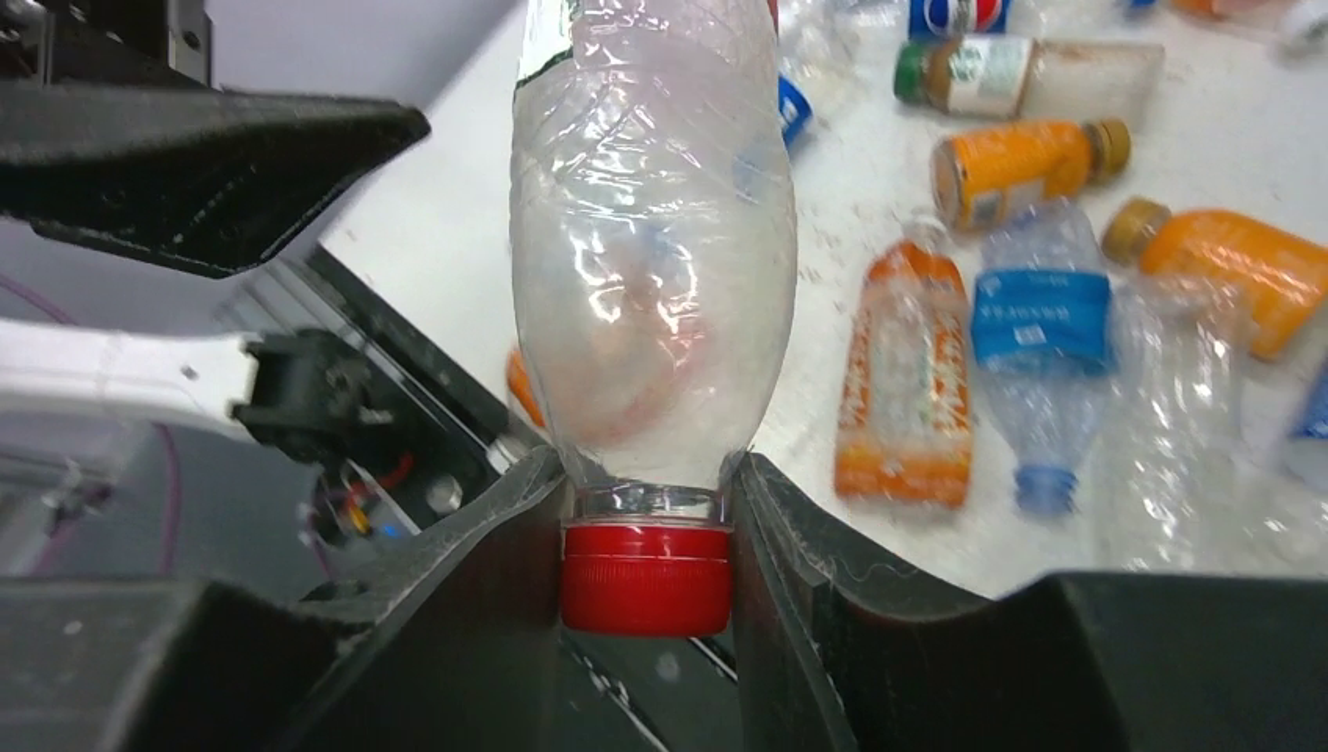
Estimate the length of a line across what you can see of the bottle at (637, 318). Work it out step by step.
Real span ≈ 5.1 cm
Endpoints: (517, 318), (791, 318)
Span in pixels = 791 − 517 = 274 px
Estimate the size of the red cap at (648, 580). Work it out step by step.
Real span ≈ 2.8 cm
Endpoints: (563, 578), (730, 582)
Span in pixels = √((730 − 563)² + (582 − 578)²) = 167 px
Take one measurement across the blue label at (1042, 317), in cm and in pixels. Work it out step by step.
Real span ≈ 7.8 cm
Endpoints: (973, 317), (1106, 317)
Span in pixels = 1106 − 973 = 133 px
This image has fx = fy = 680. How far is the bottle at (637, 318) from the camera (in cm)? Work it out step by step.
Depth = focal length × real span ÷ span in pixels = 680 × 5.1 ÷ 274 = 12.7 cm
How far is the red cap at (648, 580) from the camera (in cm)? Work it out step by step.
Depth = focal length × real span ÷ span in pixels = 680 × 2.8 ÷ 167 = 11.4 cm
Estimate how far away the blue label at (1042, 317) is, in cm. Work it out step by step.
Depth = focal length × real span ÷ span in pixels = 680 × 7.8 ÷ 133 = 39.9 cm
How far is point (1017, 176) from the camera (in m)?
0.442
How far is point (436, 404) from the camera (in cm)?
59.4
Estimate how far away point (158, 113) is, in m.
0.152
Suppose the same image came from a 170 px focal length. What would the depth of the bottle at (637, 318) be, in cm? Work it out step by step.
Depth = focal length × real span ÷ span in pixels = 170 × 5.1 ÷ 274 = 3.2 cm
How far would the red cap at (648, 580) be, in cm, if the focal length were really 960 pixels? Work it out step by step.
Depth = focal length × real span ÷ span in pixels = 960 × 2.8 ÷ 167 = 16.1 cm
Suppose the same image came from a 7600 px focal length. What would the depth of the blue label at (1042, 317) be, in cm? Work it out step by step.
Depth = focal length × real span ÷ span in pixels = 7600 × 7.8 ÷ 133 = 445.7 cm
